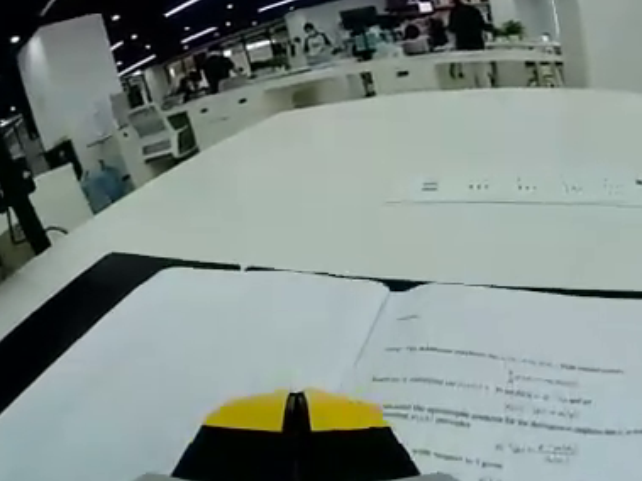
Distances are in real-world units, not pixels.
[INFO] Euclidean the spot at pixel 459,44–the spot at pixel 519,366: 4.4 meters
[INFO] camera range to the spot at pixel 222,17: 5.0 meters
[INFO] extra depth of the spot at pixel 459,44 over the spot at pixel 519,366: 3.4 meters
